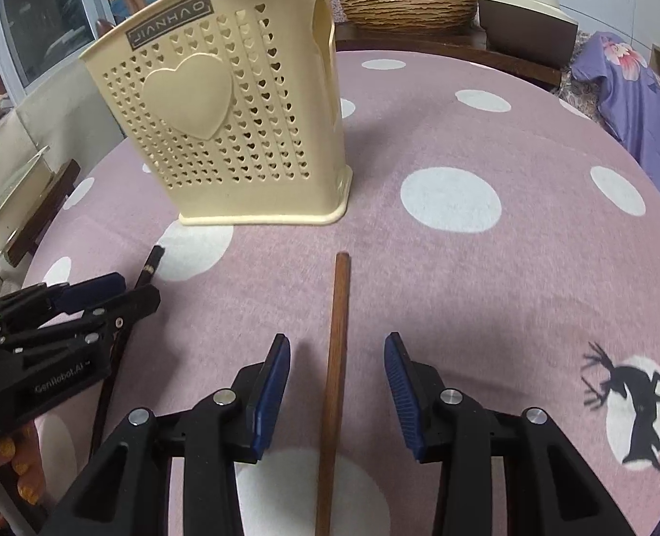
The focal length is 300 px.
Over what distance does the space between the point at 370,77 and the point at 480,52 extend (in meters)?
0.344

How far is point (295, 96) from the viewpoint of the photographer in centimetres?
11.8

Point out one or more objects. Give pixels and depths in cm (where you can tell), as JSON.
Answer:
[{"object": "cream perforated utensil holder", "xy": [239, 148], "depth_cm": 15.0}, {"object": "brown wooden chopstick", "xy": [340, 292], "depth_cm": 15.0}, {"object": "woven basket", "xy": [406, 6]}]

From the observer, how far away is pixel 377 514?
8.9 centimetres

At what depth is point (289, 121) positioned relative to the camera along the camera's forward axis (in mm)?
130

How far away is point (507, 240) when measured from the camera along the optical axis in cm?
15.7

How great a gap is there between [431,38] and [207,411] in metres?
0.775

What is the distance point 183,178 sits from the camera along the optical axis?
6.89 inches

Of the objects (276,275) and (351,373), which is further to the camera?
(276,275)

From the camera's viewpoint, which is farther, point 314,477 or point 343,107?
point 343,107

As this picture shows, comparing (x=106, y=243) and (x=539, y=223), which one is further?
(x=106, y=243)

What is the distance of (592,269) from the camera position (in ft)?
0.437

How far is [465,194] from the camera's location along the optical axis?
0.185m

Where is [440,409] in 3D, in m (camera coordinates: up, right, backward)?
(-0.041, 0.031, -0.073)

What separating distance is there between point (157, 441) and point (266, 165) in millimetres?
142

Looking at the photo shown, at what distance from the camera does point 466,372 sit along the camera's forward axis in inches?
4.68

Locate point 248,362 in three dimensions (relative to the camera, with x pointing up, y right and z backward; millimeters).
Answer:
(-47, -41, -140)

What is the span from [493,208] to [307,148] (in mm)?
127
